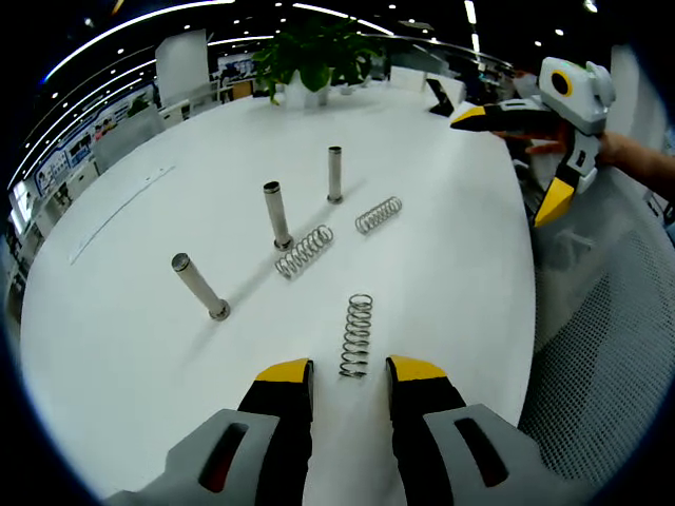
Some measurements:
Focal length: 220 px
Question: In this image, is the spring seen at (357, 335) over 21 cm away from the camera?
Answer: No.

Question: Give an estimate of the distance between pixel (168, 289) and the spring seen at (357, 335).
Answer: Around 16.7 cm.

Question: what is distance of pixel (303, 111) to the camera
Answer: Around 51.0 cm.

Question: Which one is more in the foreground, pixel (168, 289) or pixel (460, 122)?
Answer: Pixel (168, 289).

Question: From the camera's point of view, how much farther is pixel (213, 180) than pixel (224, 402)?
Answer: Around 16.2 cm.

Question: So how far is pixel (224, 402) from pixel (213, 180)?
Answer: Around 27.9 cm.

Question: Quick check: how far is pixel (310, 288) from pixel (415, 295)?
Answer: Around 7.7 cm.

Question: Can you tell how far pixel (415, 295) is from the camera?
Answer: Around 15.8 cm.

